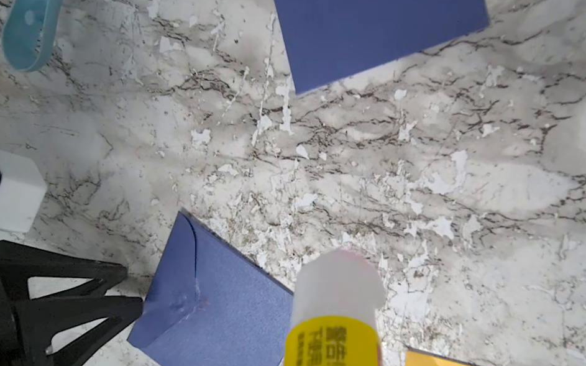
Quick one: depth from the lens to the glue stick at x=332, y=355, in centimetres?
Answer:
8 cm
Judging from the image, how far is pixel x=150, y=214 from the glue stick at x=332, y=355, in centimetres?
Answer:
25 cm
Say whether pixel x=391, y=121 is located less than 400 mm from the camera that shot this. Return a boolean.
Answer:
true
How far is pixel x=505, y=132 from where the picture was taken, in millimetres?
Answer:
212 mm
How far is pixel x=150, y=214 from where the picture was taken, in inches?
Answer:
12 in
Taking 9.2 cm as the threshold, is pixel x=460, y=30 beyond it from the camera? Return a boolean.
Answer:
true
